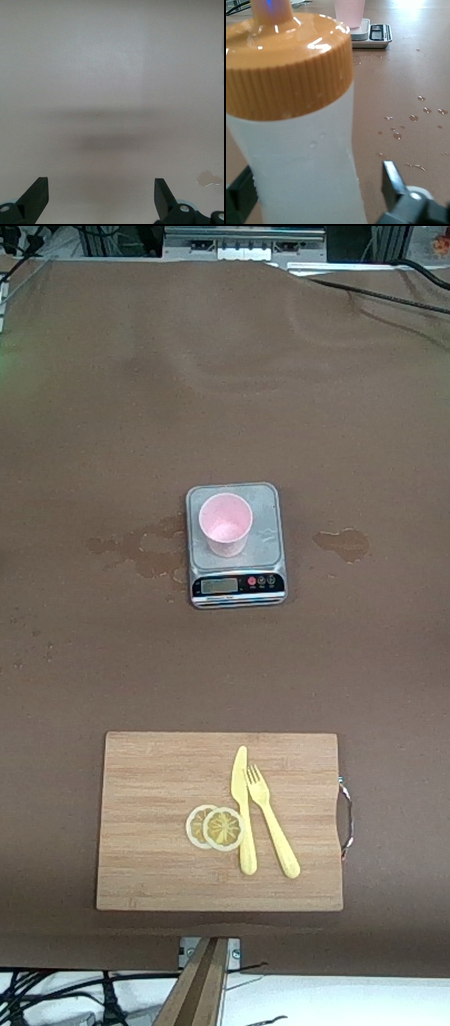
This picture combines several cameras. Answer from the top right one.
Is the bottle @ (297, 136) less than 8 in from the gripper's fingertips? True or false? true
